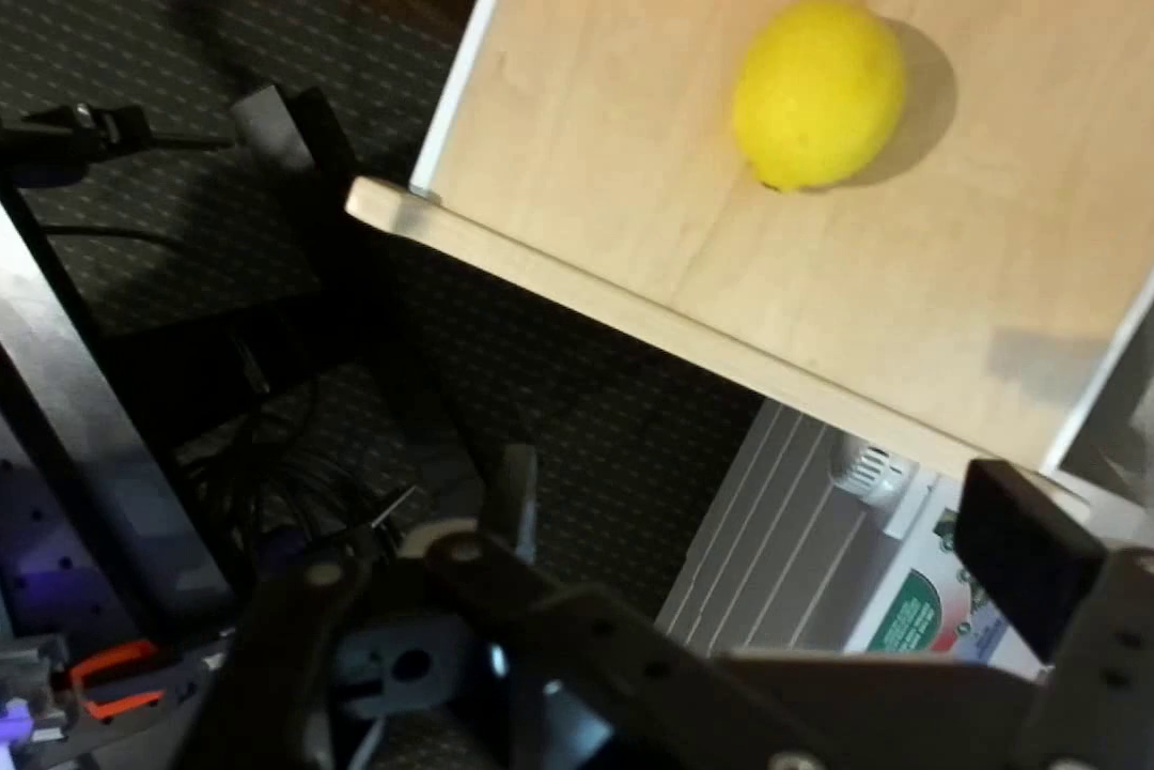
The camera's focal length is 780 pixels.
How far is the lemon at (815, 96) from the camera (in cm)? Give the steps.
Actual size: about 7.0 cm
Opposite edges: (732, 96), (905, 96)
Apparent size = 905 - 732 = 173 px
Distance = focal length * actual size / apparent size = 780 * 7.0 / 173 = 31.6 cm
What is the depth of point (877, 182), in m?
0.378
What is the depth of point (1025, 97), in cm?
36.9
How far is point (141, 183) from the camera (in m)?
1.075
